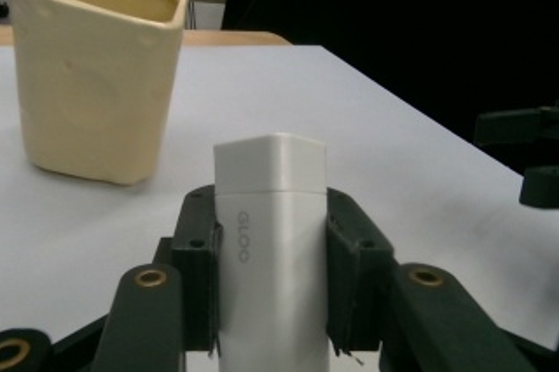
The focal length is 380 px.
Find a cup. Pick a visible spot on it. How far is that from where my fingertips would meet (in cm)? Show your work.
Where the fingertips would meet: at (258, 220), depth ≈ 11.4 cm
Cup: at (98, 34), depth ≈ 17.9 cm
Forward = object depth - fingertip depth = 17.9 - 11.4 = 6.5 cm
Right of the fingertips ≈ -7.0 cm
Down from the fingertips ≈ -8.4 cm
Total distance = √(forward² + right² + down²) = √(6.5² + (-7.0)² + (-8.4)²) = 12.7 cm
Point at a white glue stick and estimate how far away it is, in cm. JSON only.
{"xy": [269, 166], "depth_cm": 8.4}
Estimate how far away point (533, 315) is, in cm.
26.7
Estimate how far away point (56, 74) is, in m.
0.19
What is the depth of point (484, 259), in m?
0.30
